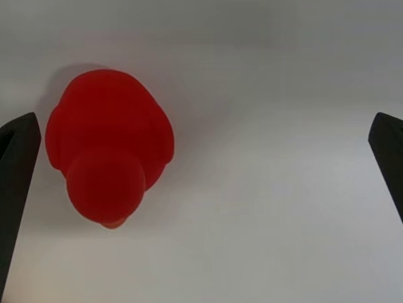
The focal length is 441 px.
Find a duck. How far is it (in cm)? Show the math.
Position in the image: (109, 142)
Edges: (68, 193), (145, 87)
Span in the image = sqrt((145 - 68)^2 + (193 - 87)^2) = 131 px
True span: about 4.6 cm
Distance = focal length * true span / span in the image = 441 * 4.6 / 131 = 15.5 cm
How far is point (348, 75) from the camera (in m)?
0.168
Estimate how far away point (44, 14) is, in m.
0.160
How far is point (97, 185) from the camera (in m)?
0.143
